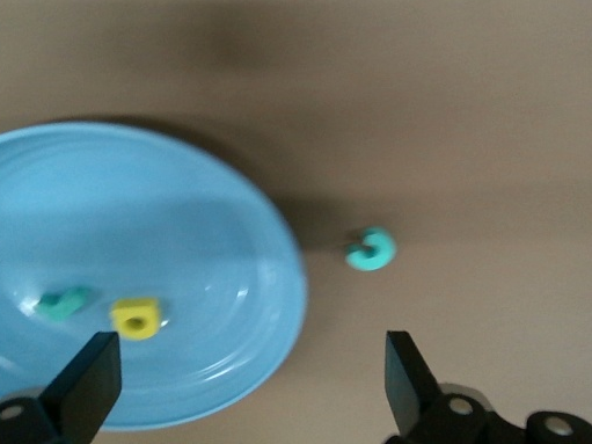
Operator: Give the two-axis move, ignoring depth, that centers the gripper on the blue plate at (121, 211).
A: right by 7 cm, down by 4 cm
B: left by 7 cm, up by 4 cm
C: right by 7 cm, up by 4 cm
D: left by 7 cm, down by 4 cm
Robot: B
Operator: What's the approach-axis offset to the blue plate from the fingertips?
A: 2 cm
B: 7 cm
C: 4 cm
Robot: B
